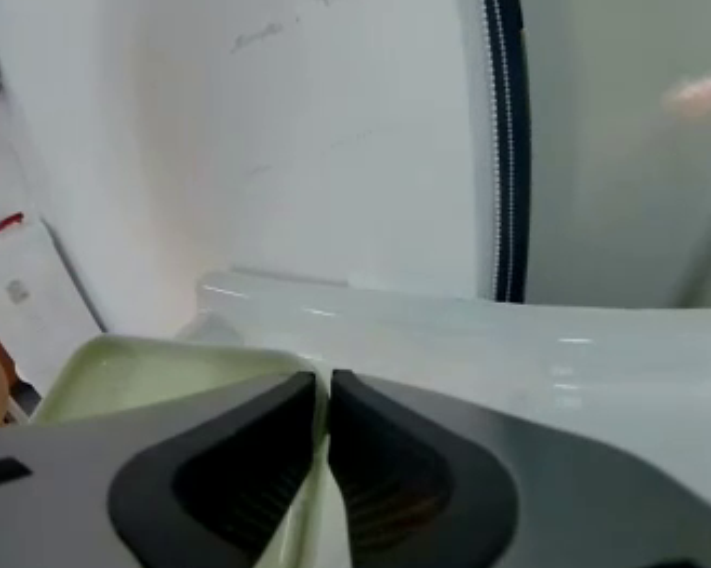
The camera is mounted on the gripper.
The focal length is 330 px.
> Work out how far the spot at pixel x=106, y=264 is from the camera's viewpoint.
Options: 59.2 centimetres | 28.6 centimetres
59.2 centimetres
> Depth reading at the spot at pixel x=225, y=340?
Options: 56.2 centimetres | 15.6 centimetres | 29.6 centimetres | 8.2 centimetres
29.6 centimetres
> How far from the camera would you say the spot at pixel x=44, y=212 is?
Options: 71.3 centimetres | 140.8 centimetres
71.3 centimetres
> Let me know whether the spot at pixel x=141, y=150 is farther from the camera than 10 centimetres.
Options: No | Yes
Yes
> the spot at pixel x=515, y=173 or the spot at pixel x=167, y=14 nearer to camera
Options: the spot at pixel x=515, y=173 | the spot at pixel x=167, y=14
the spot at pixel x=167, y=14
> How far apart are the spot at pixel x=225, y=340 and the spot at pixel x=106, y=264 in real space, point to point?
Options: 98.0 centimetres | 51.2 centimetres | 187.8 centimetres | 359.6 centimetres
51.2 centimetres
